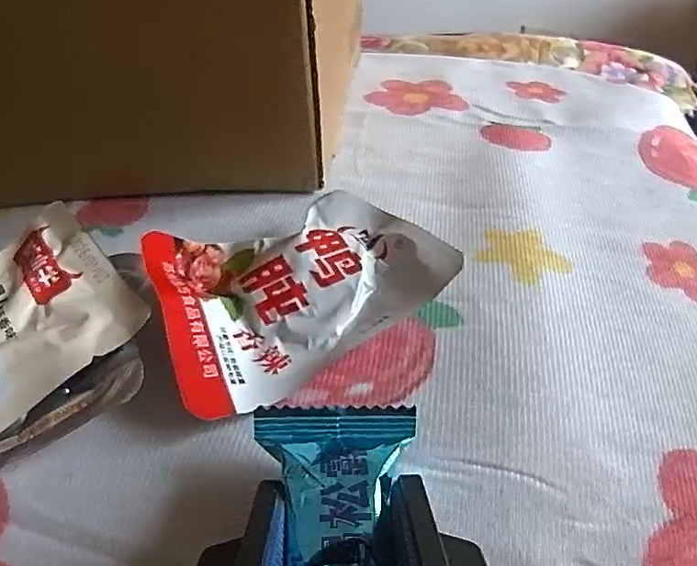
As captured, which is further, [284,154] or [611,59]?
[611,59]

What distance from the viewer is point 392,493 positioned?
0.105 meters

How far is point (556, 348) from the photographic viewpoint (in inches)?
6.14

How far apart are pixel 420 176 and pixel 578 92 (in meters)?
0.147

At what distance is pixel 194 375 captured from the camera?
0.455 feet

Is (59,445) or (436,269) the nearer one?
(59,445)

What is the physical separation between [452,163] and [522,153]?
36mm

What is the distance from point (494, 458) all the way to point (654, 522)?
4.4 cm

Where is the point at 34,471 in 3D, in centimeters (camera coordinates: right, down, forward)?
(-8.4, 4.8, 12.9)

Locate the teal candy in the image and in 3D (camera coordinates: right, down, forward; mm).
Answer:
(342,544), at (-1, 48, 97)

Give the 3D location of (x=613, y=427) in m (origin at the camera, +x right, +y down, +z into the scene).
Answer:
(0.071, 0.036, 0.135)

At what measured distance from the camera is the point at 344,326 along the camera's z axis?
0.160 metres

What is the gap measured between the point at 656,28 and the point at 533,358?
1.987 m

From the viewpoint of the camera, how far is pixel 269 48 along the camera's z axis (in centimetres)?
17.9

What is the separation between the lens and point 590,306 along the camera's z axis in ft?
0.554

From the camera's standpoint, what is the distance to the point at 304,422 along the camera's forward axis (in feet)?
0.371

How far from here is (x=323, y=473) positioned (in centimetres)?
10.5
